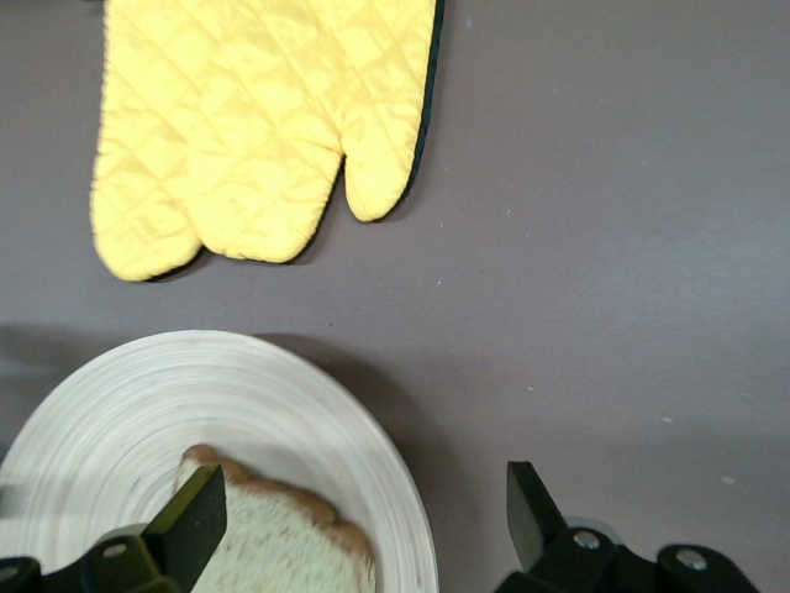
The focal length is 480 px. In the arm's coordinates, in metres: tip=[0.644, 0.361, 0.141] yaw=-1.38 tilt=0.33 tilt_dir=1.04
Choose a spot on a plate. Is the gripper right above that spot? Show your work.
Plate: at (91, 462)
Spot straight below the gripper: (435, 414)
Error right in the picture ≈ -0.231 m
Error up in the picture ≈ -0.034 m
Picture right, in the arm's axes = (cos(yaw), sin(yaw)) = (cos(-1.38), sin(-1.38)) = (0.190, -0.982)
Picture up, in the arm's axes = (-sin(yaw), cos(yaw)) = (0.982, 0.190)
Move = error right · picture right + error up · picture up = -0.231 · (0.190, -0.982) + (-0.034) · (0.982, 0.190) = (-0.077, 0.220) m
Target = tip + move = (0.644, 0.361) + (-0.077, 0.220) = (0.567, 0.581) m
Distance to move = √((-0.077)² + 0.220²) = 0.233 m
Lined up (within 0.02 m)? 0.233 ≥ 0.02, so no
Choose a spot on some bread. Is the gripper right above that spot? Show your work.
Bread: at (286, 544)
Spot straight below the gripper: (435, 414)
Error right in the picture ≈ -0.084 m
Error up in the picture ≈ -0.073 m
Picture right, in the arm's axes = (cos(yaw), sin(yaw)) = (cos(-1.38), sin(-1.38)) = (0.190, -0.982)
Picture up, in the arm's axes = (-sin(yaw), cos(yaw)) = (0.982, 0.190)
Move = error right · picture right + error up · picture up = -0.084 · (0.190, -0.982) + (-0.073) · (0.982, 0.190) = (-0.088, 0.069) m
Target = tip + move = (0.644, 0.361) + (-0.088, 0.069) = (0.556, 0.430) m
Distance to move = √((-0.088)² + 0.069²) = 0.112 m
Lined up (within 0.02 m)? 0.112 ≥ 0.02, so no
